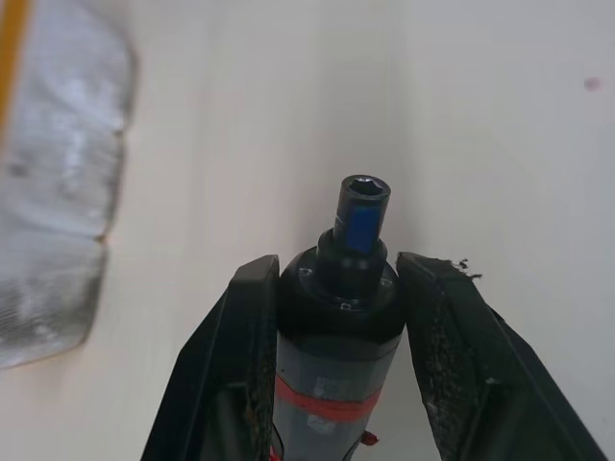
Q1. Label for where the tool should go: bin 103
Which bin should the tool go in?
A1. Bin 103

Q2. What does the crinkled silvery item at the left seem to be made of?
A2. Foil

Q3. For the point at 120,69 and the point at 236,307, whose distance to the camera is larger? Reply in plain English.
A3. Checking the point at 120,69 against the point at 236,307, the farther from the camera turns out to be the point at 120,69.

Q4. Is the point at 528,366 more in the foreground than the point at 391,283? Reply YES or NO.
A4. YES.

Q5. Range to the point at 517,364? Reply in plain English.
A5. The picture puts the point at 517,364 at a depth of 6.2 cm.

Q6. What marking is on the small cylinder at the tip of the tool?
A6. It has a blue band on its side.

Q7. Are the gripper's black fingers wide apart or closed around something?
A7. They are closed around a dark cylindrical tool.

Q8. Along the viewing direction, how far away is the spot @ 341,327? Reply in plain English.
A8. The spot @ 341,327 has a depth from the camera of 8.1 cm.

